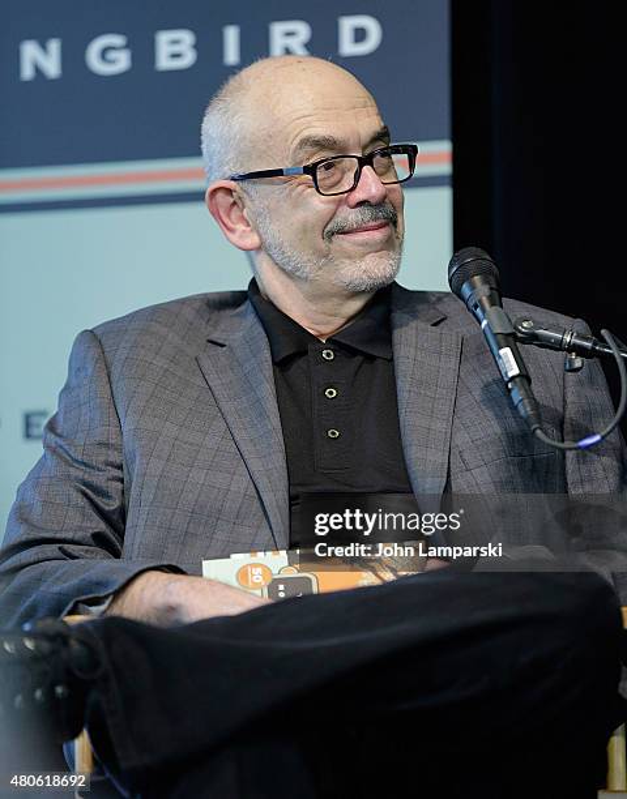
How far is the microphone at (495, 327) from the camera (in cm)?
381.3
